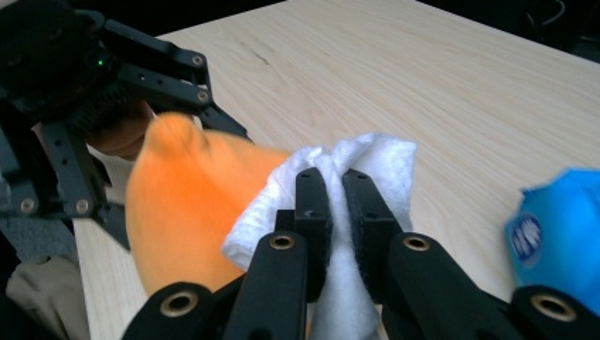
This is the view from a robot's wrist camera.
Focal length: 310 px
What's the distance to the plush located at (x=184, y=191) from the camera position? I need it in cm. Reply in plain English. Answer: Depth: 10.8 centimetres.
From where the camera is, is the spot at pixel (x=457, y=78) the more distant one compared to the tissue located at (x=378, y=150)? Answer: yes
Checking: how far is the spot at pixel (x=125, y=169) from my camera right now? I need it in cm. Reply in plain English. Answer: I'd estimate 29.6 centimetres.
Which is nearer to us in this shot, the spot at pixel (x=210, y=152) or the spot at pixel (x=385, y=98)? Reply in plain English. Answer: It looks like the spot at pixel (x=210, y=152) is nearer.
